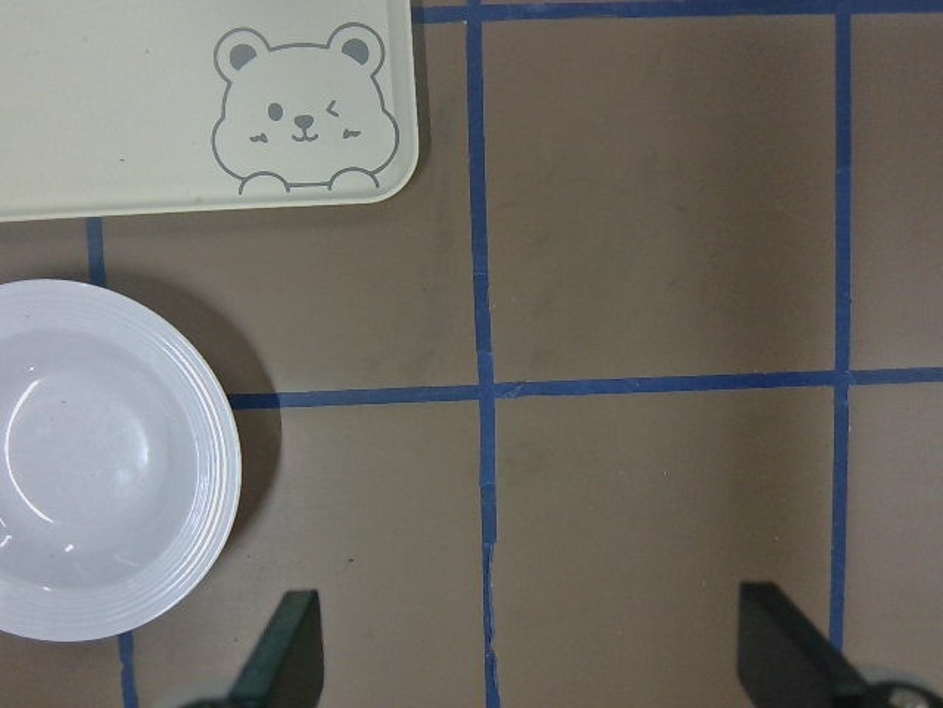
My fingers reach the tray located at (142, 106) once I move 8.7 inches left, 7.1 inches up and 11.4 inches forward.
From the hand's current position, the round plate located at (120, 438) is to the left.
The forward offset of the round plate located at (120, 438) from the gripper's fingertips along the gripper's pointing direction is 11.2 inches.
